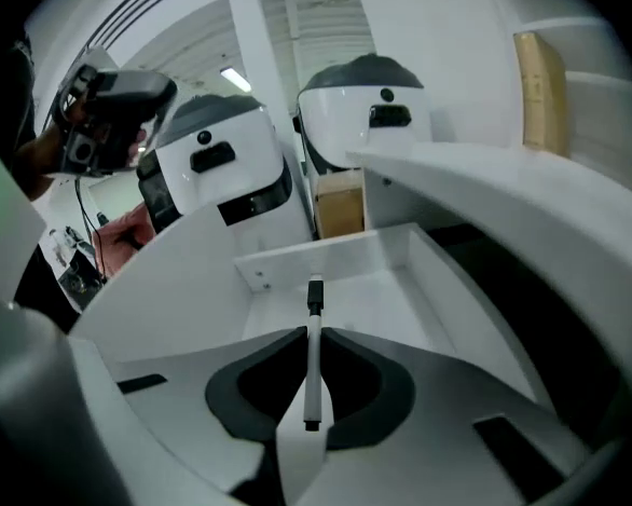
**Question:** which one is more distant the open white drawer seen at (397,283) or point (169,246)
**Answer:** open white drawer seen at (397,283)

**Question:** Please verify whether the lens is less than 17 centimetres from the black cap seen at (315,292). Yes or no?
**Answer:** yes

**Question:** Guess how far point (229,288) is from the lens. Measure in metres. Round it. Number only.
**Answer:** 0.23

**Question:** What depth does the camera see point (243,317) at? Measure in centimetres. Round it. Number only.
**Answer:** 25

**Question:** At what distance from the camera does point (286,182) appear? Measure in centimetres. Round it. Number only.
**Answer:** 68

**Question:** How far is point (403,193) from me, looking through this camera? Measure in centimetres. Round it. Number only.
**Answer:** 22

